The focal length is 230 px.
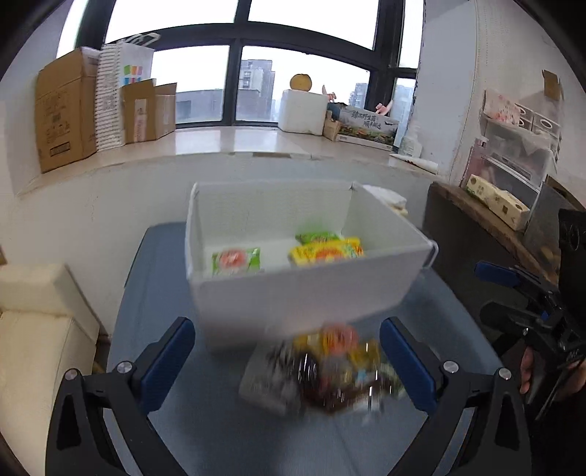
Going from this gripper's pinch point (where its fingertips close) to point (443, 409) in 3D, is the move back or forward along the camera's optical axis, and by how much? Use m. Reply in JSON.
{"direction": "back", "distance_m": 0.087}

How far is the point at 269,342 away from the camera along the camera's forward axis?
10.07 inches

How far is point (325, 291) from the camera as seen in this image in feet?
0.737

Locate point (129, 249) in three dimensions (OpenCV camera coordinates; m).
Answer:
(-0.429, -0.009, 0.499)

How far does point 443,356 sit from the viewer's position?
24.9cm

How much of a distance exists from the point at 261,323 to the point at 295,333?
5.8cm

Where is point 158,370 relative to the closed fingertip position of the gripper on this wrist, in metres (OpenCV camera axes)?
(-0.049, 0.010, -0.064)

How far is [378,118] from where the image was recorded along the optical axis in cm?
75.6

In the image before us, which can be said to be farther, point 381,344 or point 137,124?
point 137,124

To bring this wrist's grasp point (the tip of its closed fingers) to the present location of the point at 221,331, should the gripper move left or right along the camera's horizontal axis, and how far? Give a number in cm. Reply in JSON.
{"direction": "left", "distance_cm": 6.9}

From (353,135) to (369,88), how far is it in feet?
1.405

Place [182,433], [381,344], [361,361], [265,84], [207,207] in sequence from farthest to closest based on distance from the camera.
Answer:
[265,84] → [207,207] → [361,361] → [182,433] → [381,344]

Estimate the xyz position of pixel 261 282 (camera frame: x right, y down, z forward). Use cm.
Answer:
(-2.3, 2.5, 18.7)

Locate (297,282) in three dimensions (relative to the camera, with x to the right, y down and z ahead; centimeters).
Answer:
(0.8, 2.6, 20.1)

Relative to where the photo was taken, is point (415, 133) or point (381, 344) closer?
point (381, 344)

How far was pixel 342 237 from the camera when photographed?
0.457 meters

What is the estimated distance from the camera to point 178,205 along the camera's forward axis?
477 millimetres

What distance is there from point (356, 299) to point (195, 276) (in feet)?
0.600

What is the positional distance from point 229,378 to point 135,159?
482mm

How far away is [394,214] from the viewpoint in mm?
314

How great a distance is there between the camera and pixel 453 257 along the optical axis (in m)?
1.021

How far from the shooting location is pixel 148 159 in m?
0.396

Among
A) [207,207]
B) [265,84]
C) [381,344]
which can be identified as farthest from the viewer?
[265,84]

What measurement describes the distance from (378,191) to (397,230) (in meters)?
0.132

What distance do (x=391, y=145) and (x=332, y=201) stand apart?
2.313ft

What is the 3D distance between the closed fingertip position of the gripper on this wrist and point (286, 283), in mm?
67

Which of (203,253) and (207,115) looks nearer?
(203,253)
